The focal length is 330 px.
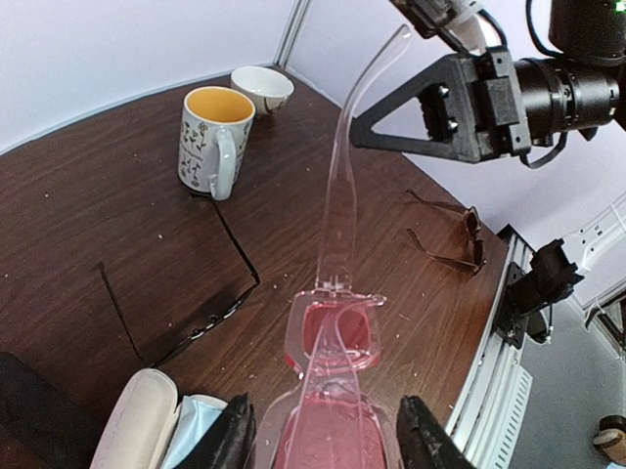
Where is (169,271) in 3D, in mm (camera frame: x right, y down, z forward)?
(-170, 30, 344)

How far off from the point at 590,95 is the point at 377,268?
1.142 feet

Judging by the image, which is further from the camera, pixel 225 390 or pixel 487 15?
pixel 225 390

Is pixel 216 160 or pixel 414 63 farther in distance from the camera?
pixel 414 63

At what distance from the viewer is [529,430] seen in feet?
1.23

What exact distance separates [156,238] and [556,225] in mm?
767

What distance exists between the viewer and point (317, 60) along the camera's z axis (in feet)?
2.45

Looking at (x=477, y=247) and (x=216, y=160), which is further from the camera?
(x=477, y=247)

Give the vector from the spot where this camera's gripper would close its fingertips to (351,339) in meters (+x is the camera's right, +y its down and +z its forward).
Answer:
(0.012, -0.012, 0.045)

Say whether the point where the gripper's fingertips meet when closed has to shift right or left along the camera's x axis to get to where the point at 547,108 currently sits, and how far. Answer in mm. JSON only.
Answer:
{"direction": "right", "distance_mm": 143}

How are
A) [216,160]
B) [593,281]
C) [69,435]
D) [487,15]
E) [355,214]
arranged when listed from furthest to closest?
[593,281]
[355,214]
[216,160]
[69,435]
[487,15]

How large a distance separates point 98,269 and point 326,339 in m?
0.30

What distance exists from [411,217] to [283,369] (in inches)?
13.84

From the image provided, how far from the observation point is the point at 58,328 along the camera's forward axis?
25.4 centimetres

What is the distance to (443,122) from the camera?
174 mm

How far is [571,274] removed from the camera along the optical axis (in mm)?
395

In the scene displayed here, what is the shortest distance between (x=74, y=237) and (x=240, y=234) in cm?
21.0

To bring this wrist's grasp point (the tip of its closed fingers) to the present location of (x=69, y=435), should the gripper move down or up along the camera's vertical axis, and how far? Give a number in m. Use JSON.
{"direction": "down", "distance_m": 0.103}

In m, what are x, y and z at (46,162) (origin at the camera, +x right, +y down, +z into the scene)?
(-0.395, -0.118, 0.350)

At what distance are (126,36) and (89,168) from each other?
24.2 centimetres

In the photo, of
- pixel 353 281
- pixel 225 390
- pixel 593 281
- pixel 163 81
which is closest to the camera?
pixel 225 390

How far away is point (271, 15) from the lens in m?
0.64

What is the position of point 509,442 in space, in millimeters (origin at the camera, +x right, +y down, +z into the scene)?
(263, 277, 353)

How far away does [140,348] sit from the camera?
283 millimetres

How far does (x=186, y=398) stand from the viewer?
10.10 inches

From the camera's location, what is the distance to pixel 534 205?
62.3 cm

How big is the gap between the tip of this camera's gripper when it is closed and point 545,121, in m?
0.21
